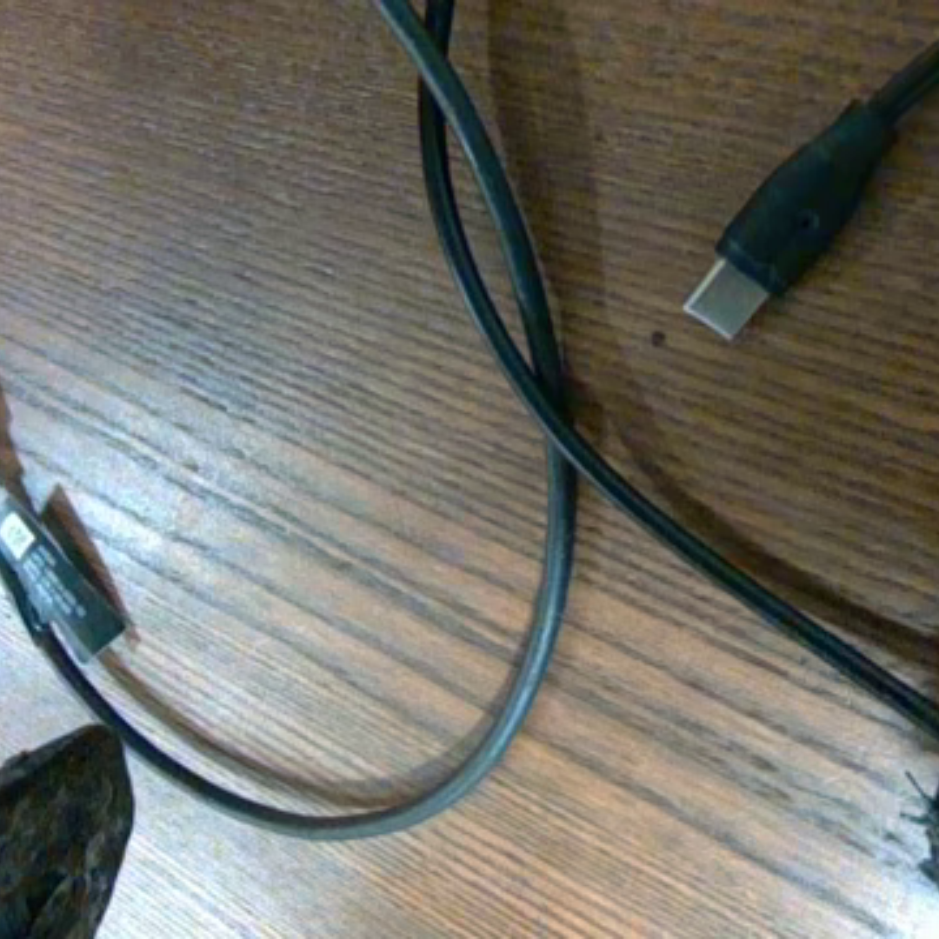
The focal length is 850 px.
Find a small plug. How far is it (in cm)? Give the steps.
Location: (794, 217)
Edges: (709, 325), (876, 111)
Span in pixels = sqrt((876 - 709)^2 + (325 - 111)^2) = 271 px
Actual span: about 2.9 cm
Distance = focal length * actual span / span in pixels = 850 * 2.9 / 271 = 9.1 cm
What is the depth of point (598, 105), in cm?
10.7
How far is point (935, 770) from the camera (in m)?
0.10
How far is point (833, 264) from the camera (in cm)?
9.9
